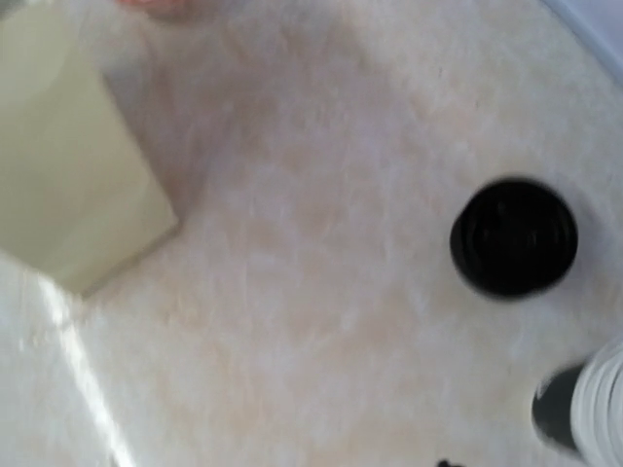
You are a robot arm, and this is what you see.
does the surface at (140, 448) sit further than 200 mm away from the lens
yes
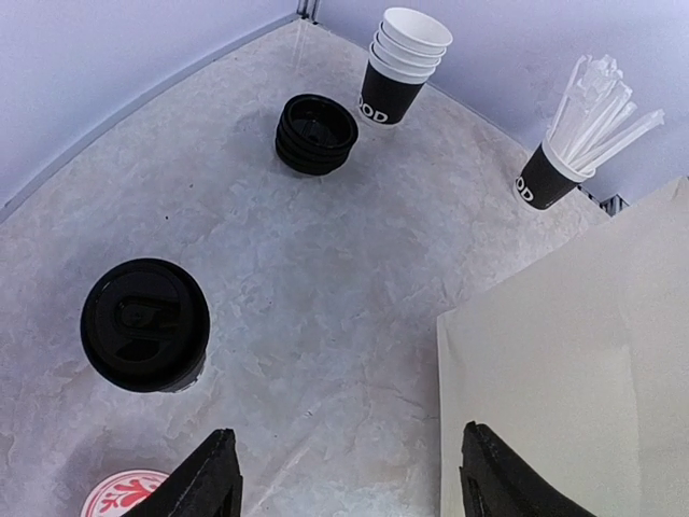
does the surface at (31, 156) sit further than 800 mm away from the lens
no
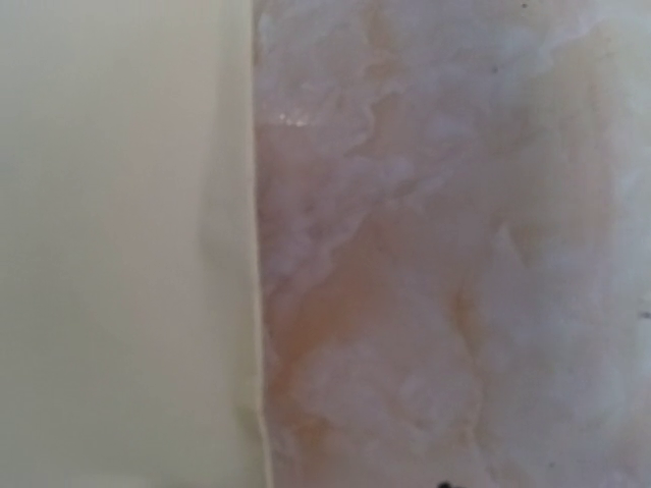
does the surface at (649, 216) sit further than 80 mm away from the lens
yes
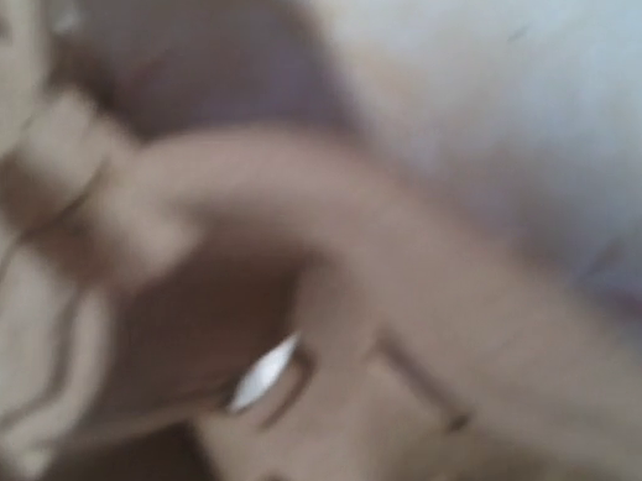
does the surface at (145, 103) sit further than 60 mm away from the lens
yes
